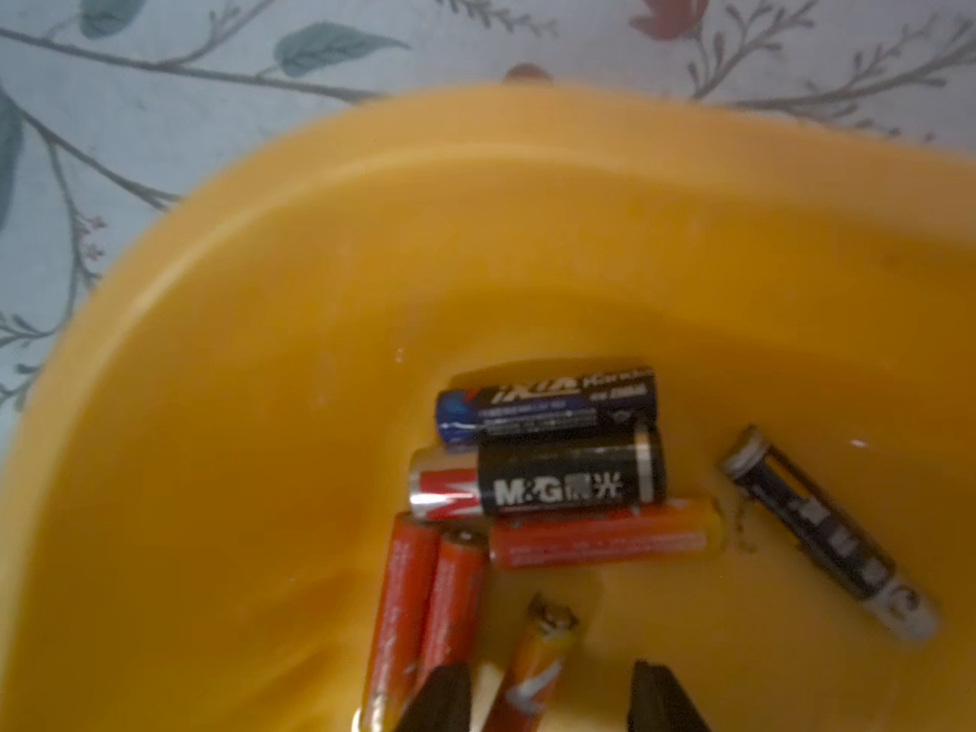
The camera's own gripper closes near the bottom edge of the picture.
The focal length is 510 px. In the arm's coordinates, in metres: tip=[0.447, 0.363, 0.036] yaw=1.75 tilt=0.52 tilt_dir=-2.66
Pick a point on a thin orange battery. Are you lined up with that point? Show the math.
Thin orange battery: at (520, 710)
Where the gripper would land: (555, 686)
Offset right in the image ≈ -0.007 m
Offset up in the image ≈ -0.005 m
Image right, in the arm's axes = (cos(yaw), sin(yaw)) = (cos(1.75), sin(1.75)) = (-0.178, 0.984)
Image up, in the arm's axes = (-sin(yaw), cos(yaw)) = (-0.984, -0.178)
Move = offset right × image right + offset up × image up = -0.007 × (-0.178, 0.984) + (-0.005) × (-0.984, -0.178) = (0.006, -0.006) m
New position = tip + move = (0.447, 0.363) + (0.006, -0.006) = (0.453, 0.357) m
Length of the move = √(0.006² + (-0.006)²) = 0.008 m
Lined up (within 0.02 m)? 0.008 < 0.02, so yes
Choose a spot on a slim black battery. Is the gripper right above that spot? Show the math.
Slim black battery: at (836, 533)
Where the gripper would land: (555, 686)
Offset right in the image ≈ 0.050 m
Offset up in the image ≈ 0.031 m
Image right, in the arm's axes = (cos(yaw), sin(yaw)) = (cos(1.75), sin(1.75)) = (-0.178, 0.984)
Image up, in the arm's axes = (-sin(yaw), cos(yaw)) = (-0.984, -0.178)
Move = offset right × image right + offset up × image up = 0.050 × (-0.178, 0.984) + 0.031 × (-0.984, -0.178) = (-0.039, 0.044) m
New position = tip + move = (0.447, 0.363) + (-0.039, 0.044) = (0.408, 0.407) m
Length of the move = √((-0.039)² + 0.044²) = 0.059 m
Lined up (within 0.02 m)? 0.059 ≥ 0.02, so no
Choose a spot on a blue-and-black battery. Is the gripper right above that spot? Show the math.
Blue-and-black battery: at (543, 404)
Where the gripper would land: (555, 686)
Offset right in the image ≈ -0.002 m
Offset up in the image ≈ 0.051 m
Image right, in the arm's axes = (cos(yaw), sin(yaw)) = (cos(1.75), sin(1.75)) = (-0.178, 0.984)
Image up, in the arm's axes = (-sin(yaw), cos(yaw)) = (-0.984, -0.178)
Move = offset right × image right + offset up × image up = -0.002 × (-0.178, 0.984) + 0.051 × (-0.984, -0.178) = (-0.050, -0.011) m
New position = tip + move = (0.447, 0.363) + (-0.050, -0.011) = (0.397, 0.352) m
Length of the move = √((-0.050)² + (-0.011)²) = 0.051 m
Lined up (within 0.02 m)? 0.051 ≥ 0.02, so no
